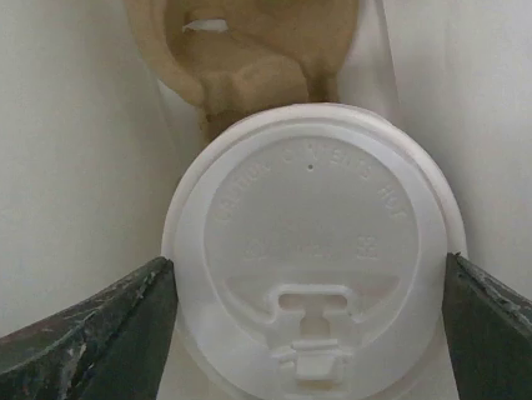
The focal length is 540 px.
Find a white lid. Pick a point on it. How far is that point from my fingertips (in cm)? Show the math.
Where the fingertips would meet: pixel (308, 267), depth: about 14.9 cm
White lid: pixel (312, 225), depth: about 14.0 cm
Forward = object depth - fingertip depth = 14.0 - 14.9 = -0.9 cm
Right of the fingertips: about 0.1 cm
Down from the fingertips: about -1.2 cm
Distance = sqrt(forward^2 + right^2 + down^2) = sqrt((-0.9)^2 + 0.1^2 + (-1.2)^2) = 1.5 cm
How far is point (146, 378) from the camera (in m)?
0.12
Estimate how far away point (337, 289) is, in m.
0.14
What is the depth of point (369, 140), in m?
0.13
